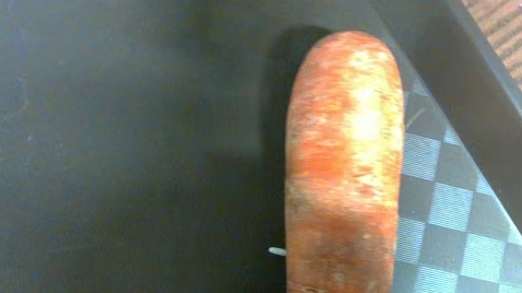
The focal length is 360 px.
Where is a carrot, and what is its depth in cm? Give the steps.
Pixel: (346, 103)
Endpoints: (286, 211), (396, 213)
Size in the image = √((396 − 286)² + (213 − 211)²) = 110 px
True size ≈ 2.6 cm
Distance from the camera = focal length × true size / size in the image = 360 × 2.6 / 110 = 8.5 cm
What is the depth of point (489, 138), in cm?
10.3
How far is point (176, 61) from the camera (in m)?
0.106
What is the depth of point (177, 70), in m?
0.105
